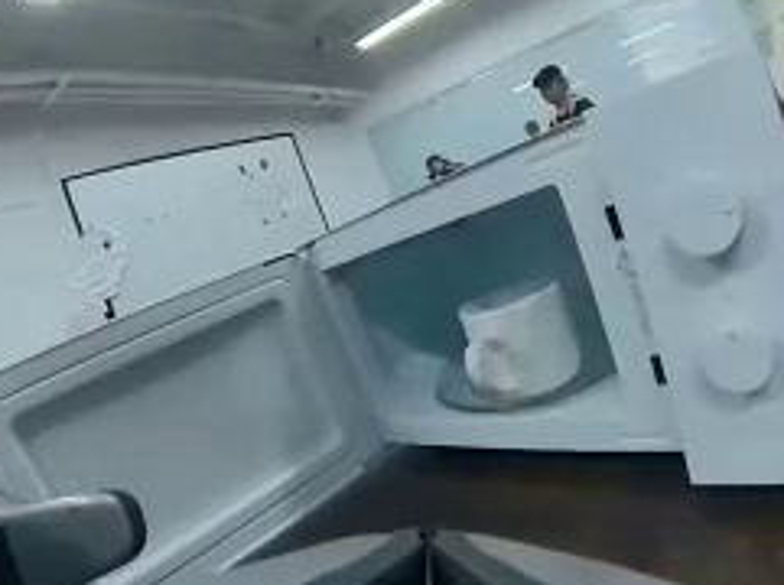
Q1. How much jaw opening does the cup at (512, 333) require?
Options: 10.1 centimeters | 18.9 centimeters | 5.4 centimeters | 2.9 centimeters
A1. 10.1 centimeters

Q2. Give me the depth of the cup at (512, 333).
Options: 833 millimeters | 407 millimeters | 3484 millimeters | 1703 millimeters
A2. 407 millimeters

